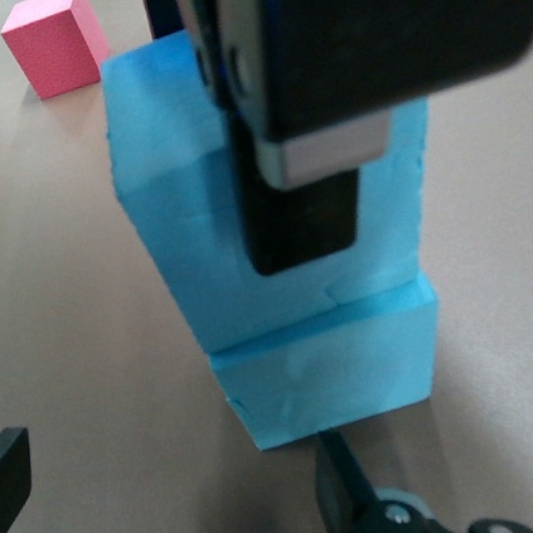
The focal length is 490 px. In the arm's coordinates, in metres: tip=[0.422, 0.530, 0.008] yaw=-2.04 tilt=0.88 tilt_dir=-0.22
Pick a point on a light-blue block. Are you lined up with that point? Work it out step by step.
Light-blue block: pixel (355, 362)
Spot straight below the gripper: (196, 461)
Error right in the picture ≈ 0.062 m
Error up in the picture ≈ 0.009 m
Picture right, in the arm's axes = (cos(yaw), sin(yaw)) = (cos(-2.04), sin(-2.04)) = (-0.452, -0.892)
Picture up, in the arm's axes = (-sin(yaw), cos(yaw)) = (0.892, -0.452)
Move = error right × picture right + error up × picture up = 0.062 × (-0.452, -0.892) + 0.009 × (0.892, -0.452) = (-0.020, -0.059) m
Goal = tip + move = (0.422, 0.530) + (-0.020, -0.059) = (0.402, 0.471) m
Length of the move = √((-0.020)² + (-0.059)²) = 0.062 m
Lined up (within 0.02 m)? 0.062 ≥ 0.02, so no
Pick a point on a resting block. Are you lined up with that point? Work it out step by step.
Resting block: pixel (51, 32)
Spot straight below the gripper: (196, 461)
Error right in the picture ≈ -0.103 m
Error up in the picture ≈ 0.323 m
Picture right, in the arm's axes = (cos(yaw), sin(yaw)) = (cos(-2.04), sin(-2.04)) = (-0.452, -0.892)
Picture up, in the arm's axes = (-sin(yaw), cos(yaw)) = (0.892, -0.452)
Move = error right × picture right + error up × picture up = -0.103 × (-0.452, -0.892) + 0.323 × (0.892, -0.452) = (0.335, -0.054) m
Goal = tip + move = (0.422, 0.530) + (0.335, -0.054) = (0.757, 0.476) m
Length of the move = √(0.335² + (-0.054)²) = 0.339 m
Lined up (within 0.02 m)? 0.339 ≥ 0.02, so no
